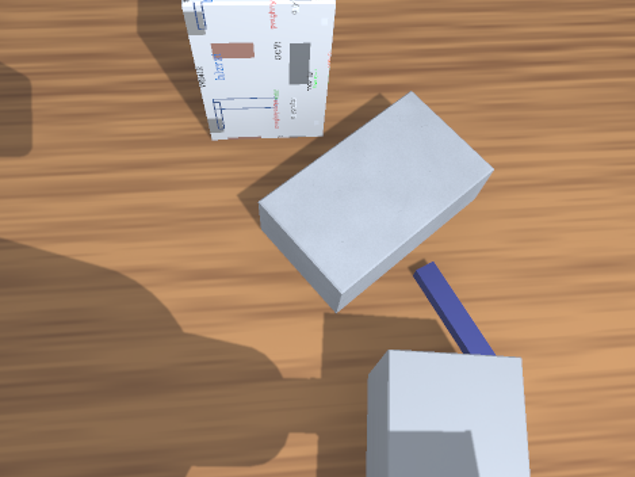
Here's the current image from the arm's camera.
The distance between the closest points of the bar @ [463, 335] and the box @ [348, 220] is 0.4 inches.
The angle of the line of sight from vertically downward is 24 deg.
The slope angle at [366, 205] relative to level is 0 deg.
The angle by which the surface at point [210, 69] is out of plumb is 0 deg.
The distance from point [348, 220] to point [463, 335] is 2.9 inches.
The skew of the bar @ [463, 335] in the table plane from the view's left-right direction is 60 deg.
